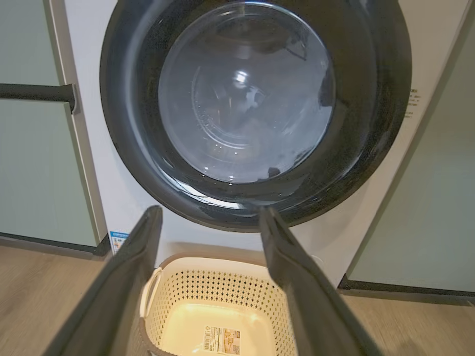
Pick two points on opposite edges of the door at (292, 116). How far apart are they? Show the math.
Physical span ≈ 47.7 cm
Edge pixels: (104, 116), (403, 116)
Span in the image = 403 - 104 = 299 px
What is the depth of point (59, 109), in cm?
47.9
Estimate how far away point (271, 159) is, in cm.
47.5
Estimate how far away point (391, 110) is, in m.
0.360
